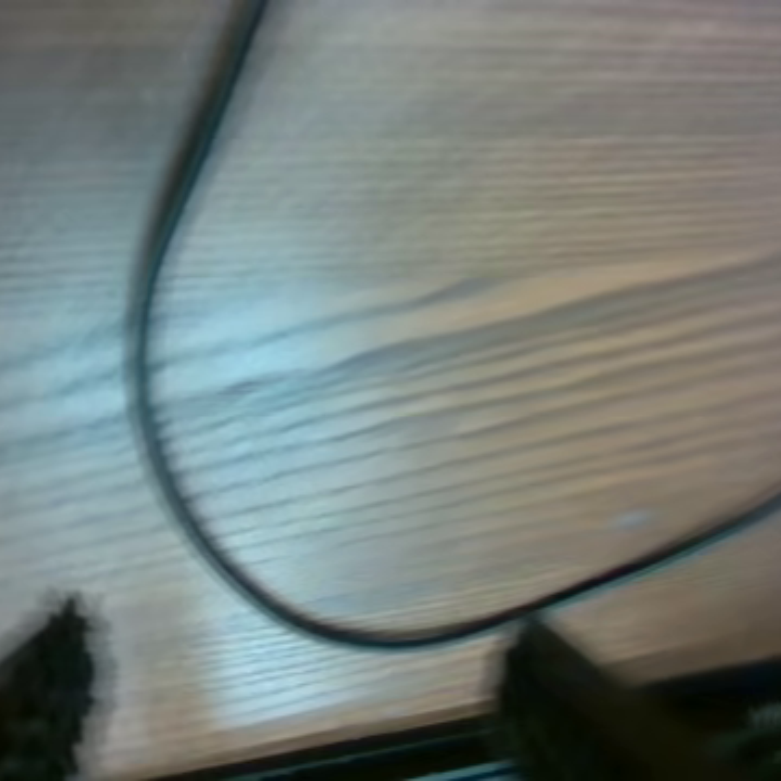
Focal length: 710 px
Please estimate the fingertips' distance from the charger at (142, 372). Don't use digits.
Nine centimetres.
